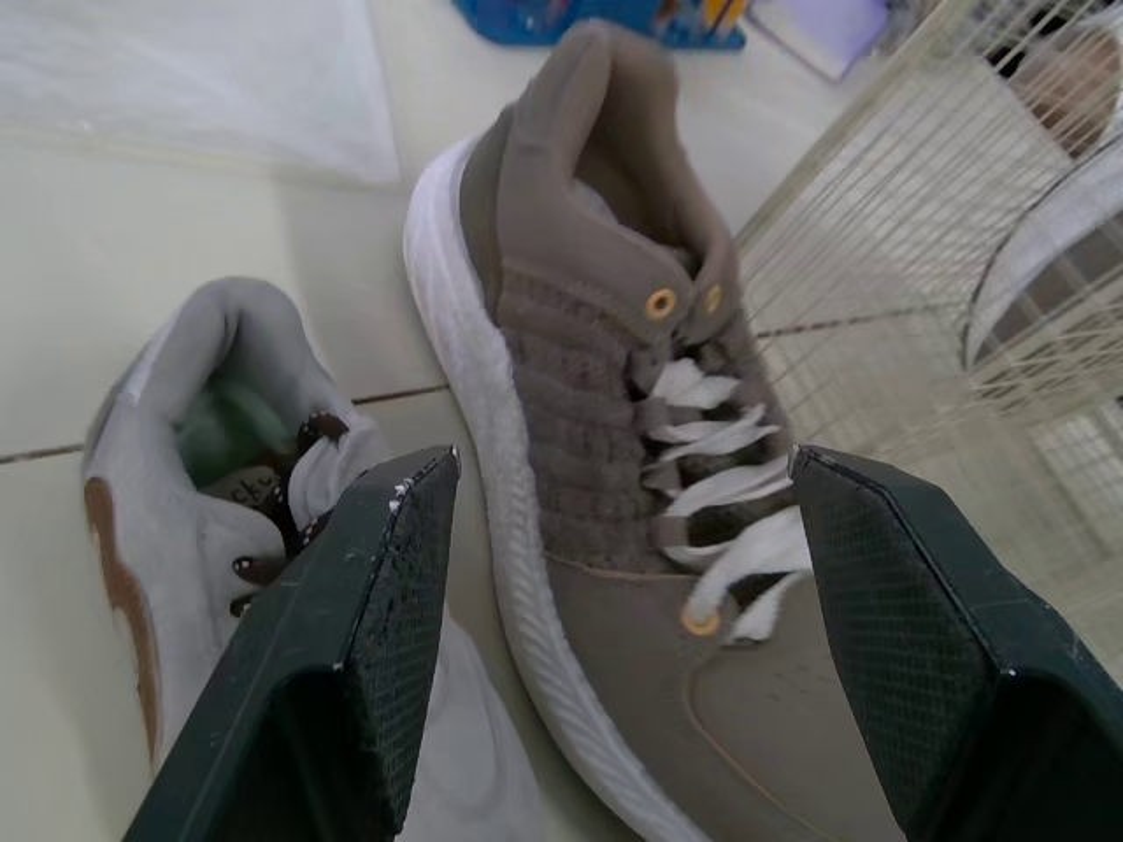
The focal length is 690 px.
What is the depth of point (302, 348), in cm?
14.7
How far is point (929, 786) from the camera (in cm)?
6.5
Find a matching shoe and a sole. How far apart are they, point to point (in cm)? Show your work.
Matching shoe: at (571, 258), depth ≈ 17.6 cm
Sole: at (469, 346), depth ≈ 20.1 cm
Difference in the image plane ≈ 3.5 cm
Depth difference = 20.1 - 17.6 = 2.5 cm
Straight-line distance = √(difference in the image plane² + depth difference²) = √(3.5² + 2.5²) = 4.3 cm
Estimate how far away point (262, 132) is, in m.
0.253
